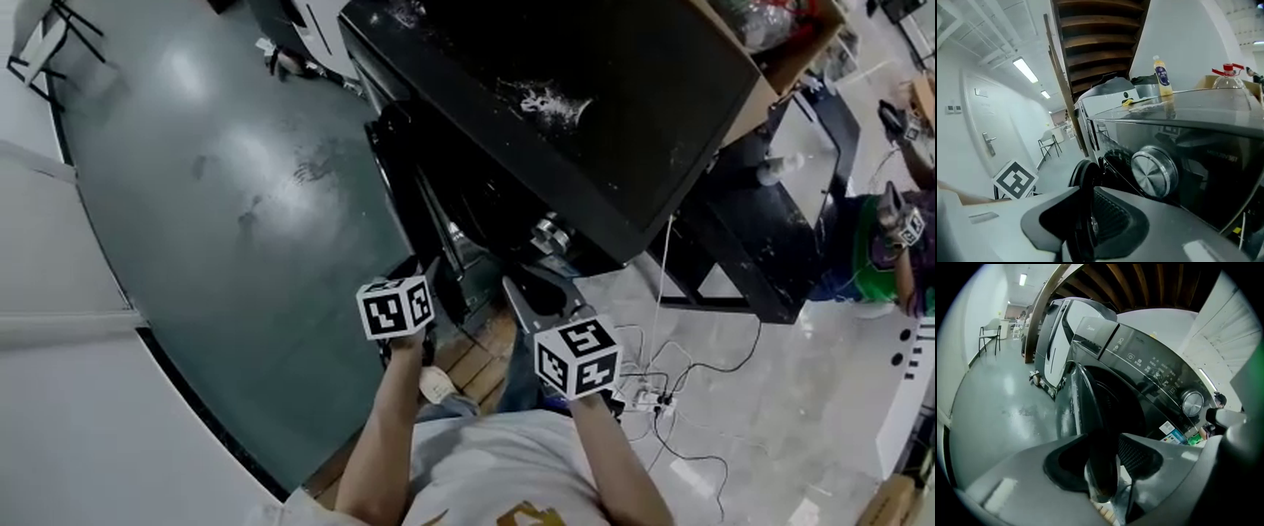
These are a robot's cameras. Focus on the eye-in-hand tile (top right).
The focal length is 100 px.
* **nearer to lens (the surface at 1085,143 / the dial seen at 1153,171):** the dial seen at 1153,171
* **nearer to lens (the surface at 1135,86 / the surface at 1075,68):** the surface at 1135,86
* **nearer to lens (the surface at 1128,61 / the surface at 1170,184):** the surface at 1170,184
